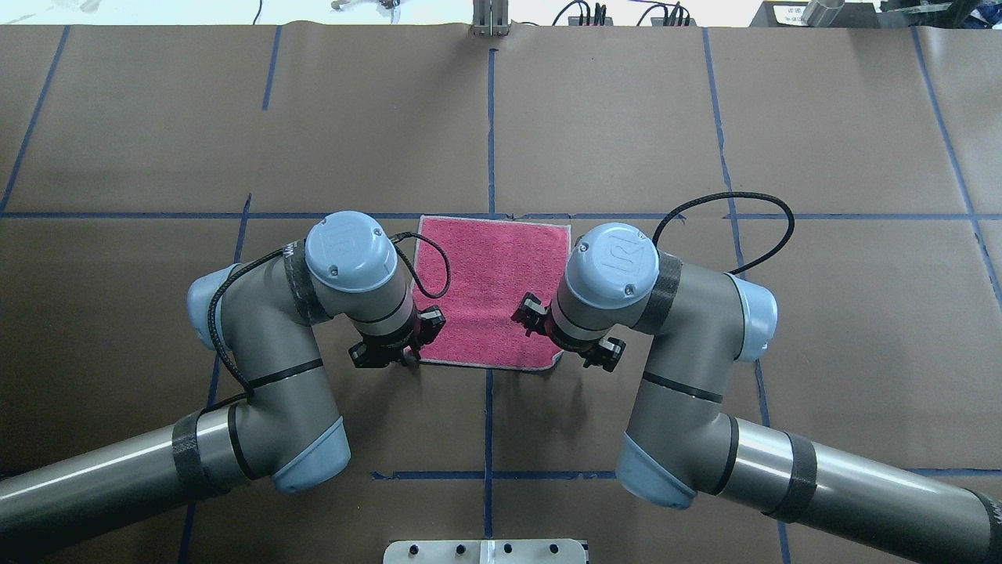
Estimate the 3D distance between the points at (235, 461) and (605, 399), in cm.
49.2
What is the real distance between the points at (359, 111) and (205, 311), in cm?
57.8
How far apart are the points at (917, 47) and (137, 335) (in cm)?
143.9
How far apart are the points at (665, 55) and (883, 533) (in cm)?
84.4
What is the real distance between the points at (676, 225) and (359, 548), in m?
0.672
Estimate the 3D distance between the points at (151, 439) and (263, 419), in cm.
9.8
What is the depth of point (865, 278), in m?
0.861
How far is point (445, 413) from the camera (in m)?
0.785
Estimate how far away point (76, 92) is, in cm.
97.9
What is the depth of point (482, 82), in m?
0.990
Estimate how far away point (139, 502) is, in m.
0.475
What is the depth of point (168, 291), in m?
0.833
